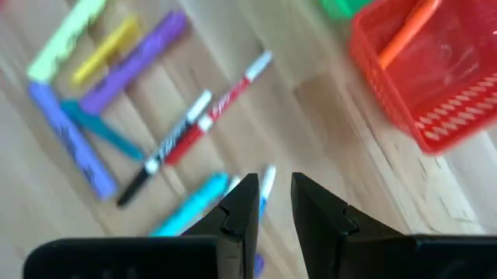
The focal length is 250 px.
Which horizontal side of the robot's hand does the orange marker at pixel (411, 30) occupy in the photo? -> right
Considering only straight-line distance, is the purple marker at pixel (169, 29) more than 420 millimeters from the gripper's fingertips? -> no
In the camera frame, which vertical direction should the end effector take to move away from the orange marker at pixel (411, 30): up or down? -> down
